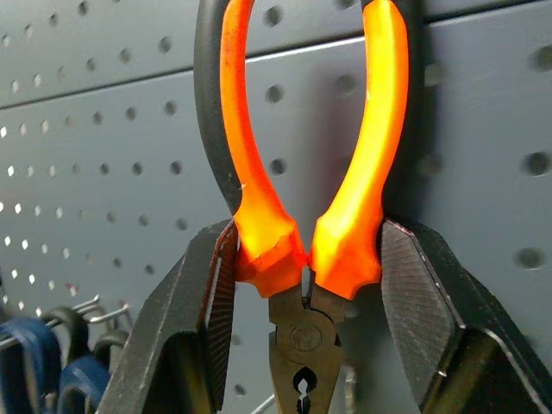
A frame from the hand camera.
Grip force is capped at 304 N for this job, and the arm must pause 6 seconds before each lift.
Query: Is it the case that the spot at [435, 305] lies farther from the camera than the spot at [336, 69]? Format: JSON
Result: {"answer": false}
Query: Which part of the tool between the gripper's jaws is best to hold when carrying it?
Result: Its padded handles, held firmly
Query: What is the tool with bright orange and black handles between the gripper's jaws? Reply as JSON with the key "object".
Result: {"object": "pliers"}
Query: please estimate depth for the spot at [191, 222]
Use centimetres. A rough figure will do. Format: JSON
Result: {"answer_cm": 14}
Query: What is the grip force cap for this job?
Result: 304 N
Query: what depth is the pliers at [268, 233] at
Use centimetres. A rough figure will do. Format: JSON
Result: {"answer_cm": 8}
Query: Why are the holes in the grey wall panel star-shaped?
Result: The holes in the grey panel are not star-shaped; they are round.
Query: Which is nearest the camera out of the spot at [219, 378] and the spot at [310, 153]? Format: JSON
Result: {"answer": "spot at [219, 378]"}
